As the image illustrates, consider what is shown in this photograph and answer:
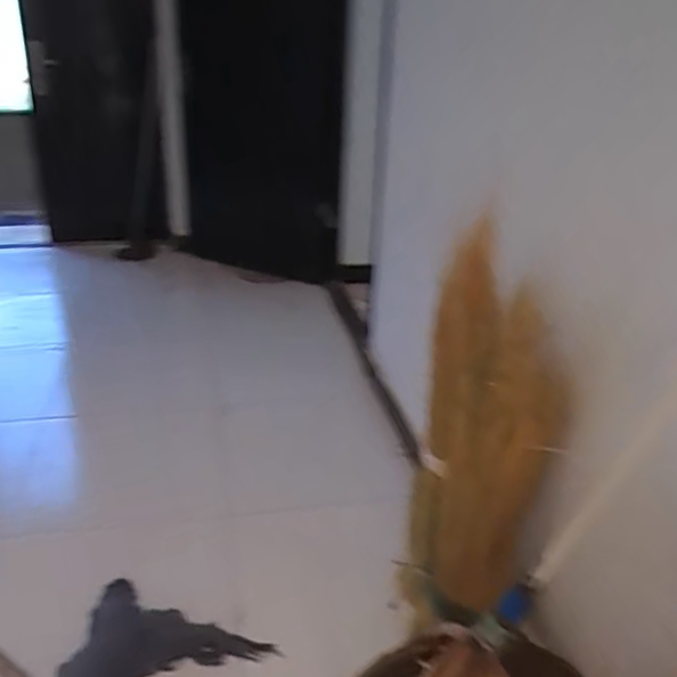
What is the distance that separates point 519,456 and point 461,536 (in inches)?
9.41

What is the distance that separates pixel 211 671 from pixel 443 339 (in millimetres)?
838

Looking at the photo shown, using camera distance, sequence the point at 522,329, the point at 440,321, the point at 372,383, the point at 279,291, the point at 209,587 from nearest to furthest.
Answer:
the point at 522,329 < the point at 440,321 < the point at 209,587 < the point at 372,383 < the point at 279,291

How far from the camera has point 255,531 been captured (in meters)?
1.866

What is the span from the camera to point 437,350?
1409 mm

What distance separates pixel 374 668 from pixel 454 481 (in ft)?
1.203

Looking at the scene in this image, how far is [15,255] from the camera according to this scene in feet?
8.573

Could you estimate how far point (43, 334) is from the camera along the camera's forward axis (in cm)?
232.8

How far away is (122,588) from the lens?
157.0 centimetres

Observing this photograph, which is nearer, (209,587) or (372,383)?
(209,587)

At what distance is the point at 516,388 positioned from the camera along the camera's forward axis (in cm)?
115.7

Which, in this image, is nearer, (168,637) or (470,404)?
(470,404)

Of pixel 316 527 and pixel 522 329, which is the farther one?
pixel 316 527

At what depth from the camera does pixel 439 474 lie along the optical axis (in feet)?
4.477

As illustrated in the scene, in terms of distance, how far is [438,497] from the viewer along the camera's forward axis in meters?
1.367

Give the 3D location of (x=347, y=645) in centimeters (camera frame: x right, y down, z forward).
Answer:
(2.4, 85.6, 188.4)

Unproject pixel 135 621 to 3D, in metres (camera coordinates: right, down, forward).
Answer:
(-0.445, 0.619, 1.477)

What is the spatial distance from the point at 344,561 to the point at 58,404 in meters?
1.016

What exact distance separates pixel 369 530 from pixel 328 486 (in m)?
0.167

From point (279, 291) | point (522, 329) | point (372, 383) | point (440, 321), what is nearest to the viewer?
point (522, 329)

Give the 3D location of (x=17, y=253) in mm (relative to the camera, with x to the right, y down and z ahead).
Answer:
(-1242, -329, 2618)

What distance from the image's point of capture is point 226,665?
1413 millimetres

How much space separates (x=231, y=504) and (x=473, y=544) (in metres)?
0.809
